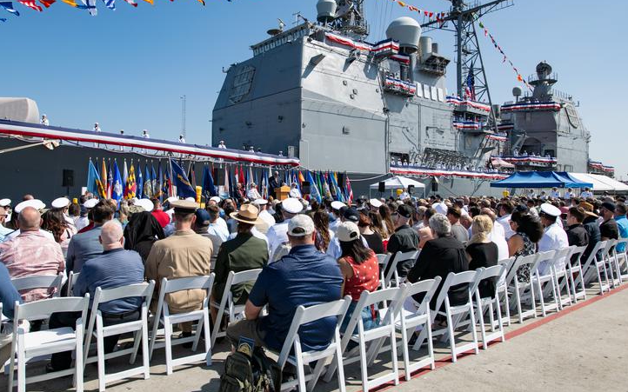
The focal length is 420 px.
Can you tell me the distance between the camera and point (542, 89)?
42.7 m

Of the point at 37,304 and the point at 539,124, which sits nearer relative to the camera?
the point at 37,304

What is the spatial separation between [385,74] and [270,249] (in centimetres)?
2128

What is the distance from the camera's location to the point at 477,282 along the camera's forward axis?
479 cm

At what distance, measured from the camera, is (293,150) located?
20011 mm

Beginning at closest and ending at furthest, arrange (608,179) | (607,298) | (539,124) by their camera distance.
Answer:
(607,298), (608,179), (539,124)

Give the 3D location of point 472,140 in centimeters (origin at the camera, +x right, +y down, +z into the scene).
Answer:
(1202, -428, 3274)

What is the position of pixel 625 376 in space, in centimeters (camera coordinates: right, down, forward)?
(290, 168, 420)

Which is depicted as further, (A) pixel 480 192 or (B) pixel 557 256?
(A) pixel 480 192

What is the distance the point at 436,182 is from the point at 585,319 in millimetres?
19515

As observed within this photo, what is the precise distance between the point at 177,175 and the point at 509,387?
13035 millimetres

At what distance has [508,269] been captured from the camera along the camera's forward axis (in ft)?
19.4

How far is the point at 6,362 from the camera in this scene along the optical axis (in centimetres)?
361

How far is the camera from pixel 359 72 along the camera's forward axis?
23594mm

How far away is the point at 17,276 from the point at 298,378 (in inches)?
114

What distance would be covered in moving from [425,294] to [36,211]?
4.11 m

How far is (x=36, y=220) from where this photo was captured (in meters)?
3.98

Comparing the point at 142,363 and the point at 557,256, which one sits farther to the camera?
the point at 557,256

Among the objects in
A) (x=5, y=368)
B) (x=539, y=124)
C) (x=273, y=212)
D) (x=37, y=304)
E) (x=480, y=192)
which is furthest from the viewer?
(x=539, y=124)

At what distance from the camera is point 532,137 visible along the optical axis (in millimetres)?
41495

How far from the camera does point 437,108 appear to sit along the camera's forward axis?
28928 mm

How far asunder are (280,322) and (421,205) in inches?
265

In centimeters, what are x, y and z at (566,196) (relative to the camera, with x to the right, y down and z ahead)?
(1318, 1, 2300)
